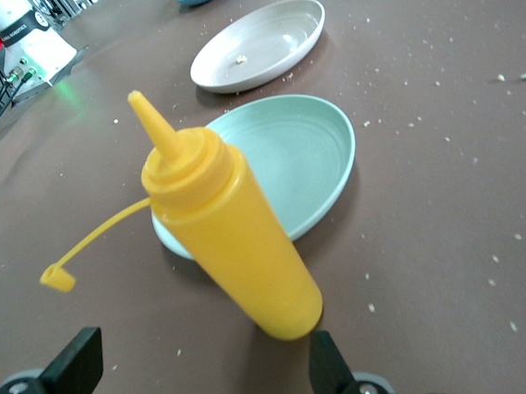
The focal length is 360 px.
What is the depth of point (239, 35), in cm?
53.4
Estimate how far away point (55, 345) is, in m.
0.329
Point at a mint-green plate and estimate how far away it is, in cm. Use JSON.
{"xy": [295, 139], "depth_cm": 34.8}
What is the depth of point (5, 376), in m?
0.333
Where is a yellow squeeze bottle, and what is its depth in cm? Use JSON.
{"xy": [207, 197], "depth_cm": 13.9}
